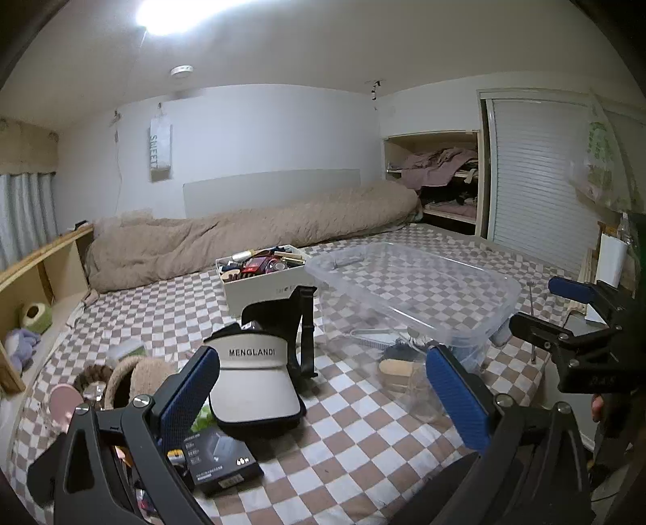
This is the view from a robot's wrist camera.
Pick the nearer of the spot at (350, 371) and the spot at (275, 128).
=> spot at (350, 371)
nearer the camera? the spot at (330, 97) or the spot at (477, 136)
=> spot at (477, 136)
State how much farther from the camera the spot at (253, 290) is than the spot at (395, 383). (in mm) Number only.
=> 339
Report the depth value at the spot at (439, 110). (in mm) Number only.
=> 1100
Between the spot at (330, 97) and the spot at (253, 290), how far is it (mm)? Number only.
=> 1383
